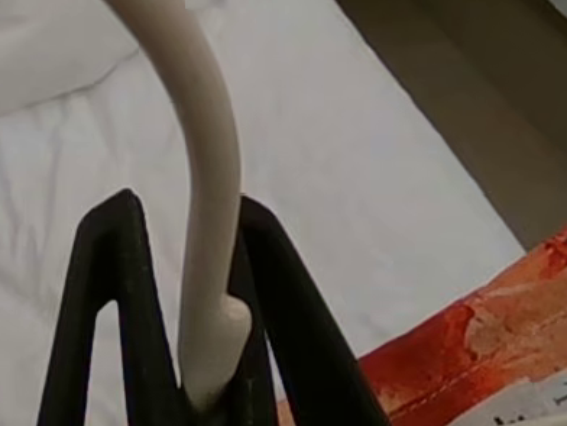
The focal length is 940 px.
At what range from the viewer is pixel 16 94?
3.102ft

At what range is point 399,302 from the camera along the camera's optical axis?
890mm

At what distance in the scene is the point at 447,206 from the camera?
39.13 inches

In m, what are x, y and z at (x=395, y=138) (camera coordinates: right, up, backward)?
(0.112, 0.077, -1.050)

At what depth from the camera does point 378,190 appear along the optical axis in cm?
98.3

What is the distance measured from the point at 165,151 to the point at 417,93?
1147 mm

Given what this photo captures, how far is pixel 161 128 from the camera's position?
3.199 feet

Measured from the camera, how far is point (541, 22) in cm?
191.7

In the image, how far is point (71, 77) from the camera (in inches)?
38.42

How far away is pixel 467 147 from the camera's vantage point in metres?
1.941

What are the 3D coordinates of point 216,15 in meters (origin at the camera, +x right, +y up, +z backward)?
(-0.082, 0.226, -1.104)

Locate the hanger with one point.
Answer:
(181, 92)
